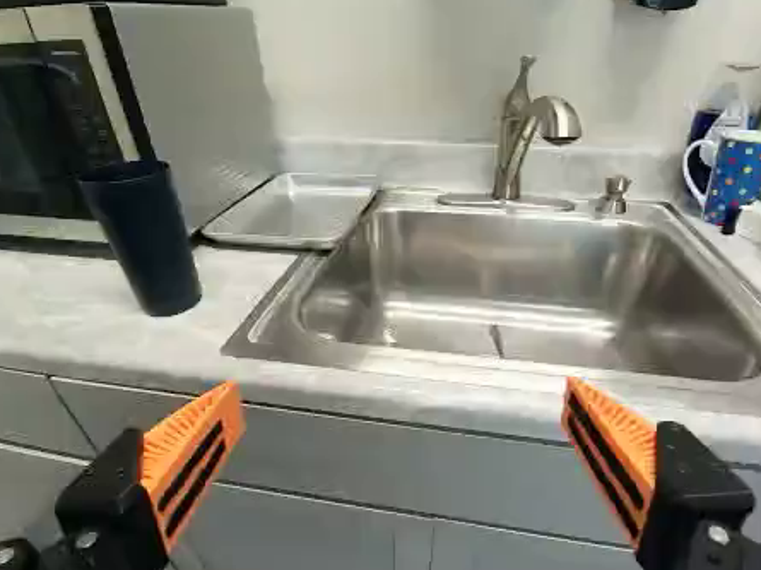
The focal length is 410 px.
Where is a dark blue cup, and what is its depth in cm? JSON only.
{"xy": [142, 238], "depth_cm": 43.6}
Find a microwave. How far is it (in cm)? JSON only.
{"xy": [77, 100], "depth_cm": 47.7}
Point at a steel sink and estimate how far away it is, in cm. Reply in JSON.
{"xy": [520, 290], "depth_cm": 80.6}
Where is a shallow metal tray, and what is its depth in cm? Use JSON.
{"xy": [294, 209], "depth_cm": 77.3}
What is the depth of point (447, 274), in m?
0.820
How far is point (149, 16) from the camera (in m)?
0.498
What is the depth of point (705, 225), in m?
0.694
